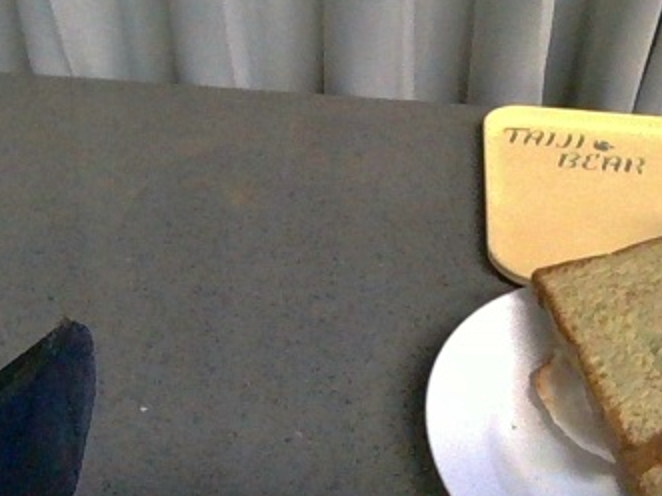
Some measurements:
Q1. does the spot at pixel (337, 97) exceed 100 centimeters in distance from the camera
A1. no

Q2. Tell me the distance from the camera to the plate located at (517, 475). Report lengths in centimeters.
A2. 36.9

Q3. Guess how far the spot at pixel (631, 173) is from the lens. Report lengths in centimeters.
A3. 58.9

